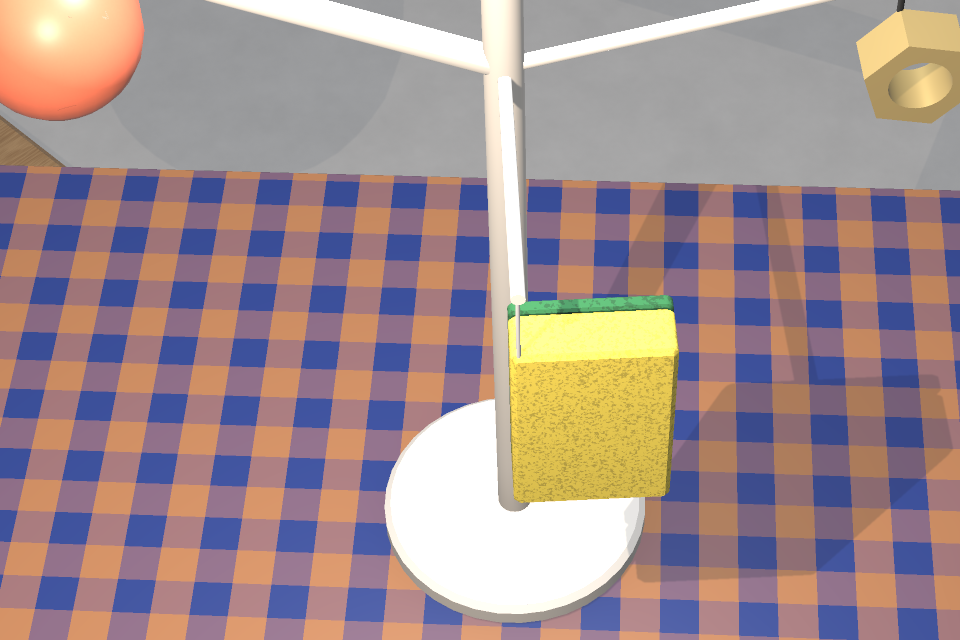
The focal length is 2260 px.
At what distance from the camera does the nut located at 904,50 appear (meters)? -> 0.836
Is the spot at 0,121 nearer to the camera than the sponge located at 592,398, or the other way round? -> sponge located at 592,398
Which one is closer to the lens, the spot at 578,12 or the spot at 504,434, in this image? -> spot at 504,434
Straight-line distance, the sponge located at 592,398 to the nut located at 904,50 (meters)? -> 0.173
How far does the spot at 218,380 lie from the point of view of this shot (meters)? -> 1.159
